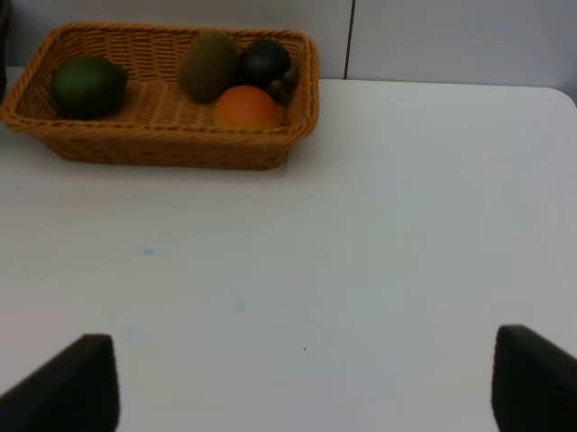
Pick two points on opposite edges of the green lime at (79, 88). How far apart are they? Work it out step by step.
Real size ≈ 8.5 cm
Edges: (50, 88), (125, 88)
Size in pixels = 125 − 50 = 75 px
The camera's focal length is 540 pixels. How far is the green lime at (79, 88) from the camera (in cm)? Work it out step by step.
Distance = focal length × real size / size in pixels = 540 × 8.5 / 75 = 61.2 cm
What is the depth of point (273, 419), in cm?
41.5
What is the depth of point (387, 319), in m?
0.48
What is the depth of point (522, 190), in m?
0.59
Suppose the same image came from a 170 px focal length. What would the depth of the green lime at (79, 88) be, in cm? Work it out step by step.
Distance = focal length × real size / size in pixels = 170 × 8.5 / 75 = 19.3 cm
